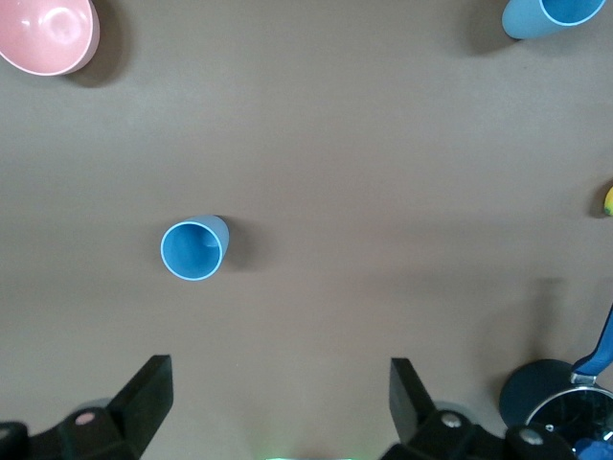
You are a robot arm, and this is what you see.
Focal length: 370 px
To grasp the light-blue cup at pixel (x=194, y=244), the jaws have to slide left.
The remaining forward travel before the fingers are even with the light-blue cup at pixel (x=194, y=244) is 39.2 cm.
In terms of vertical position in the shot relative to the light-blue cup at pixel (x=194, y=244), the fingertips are further down.
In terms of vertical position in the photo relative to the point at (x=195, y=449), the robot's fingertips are further up.
